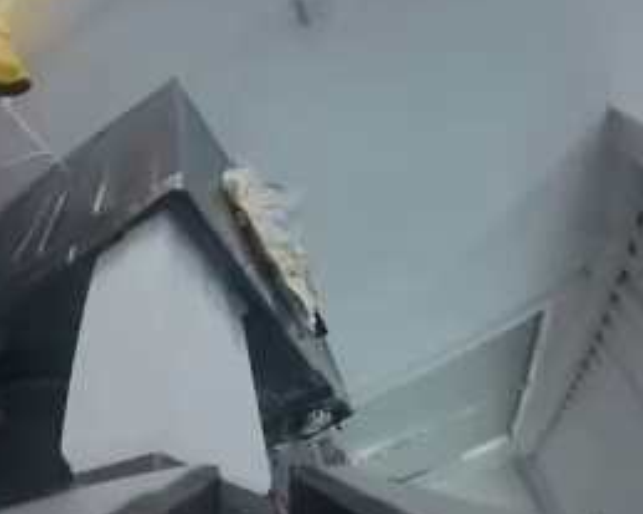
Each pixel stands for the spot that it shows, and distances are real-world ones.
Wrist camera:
- From point <433, 480>, how far is point <28, 152>?
- 611.7 centimetres
- Need depth of the drawer at <162, 363> from the camera.
- 23.6 centimetres
- Could you estimate how far point <433, 480> is from the camera?
- 505.2 centimetres
- Not the pixel distance, the real one: how far is point <535, 110> from the drawer at <162, 363>?
- 157.3 centimetres
- If you measured straight from point <299, 321> to point <532, 336> with a ruler, what would you get?
- 308.4 centimetres
- What is the depth value of point <299, 321>?
- 58.0 centimetres
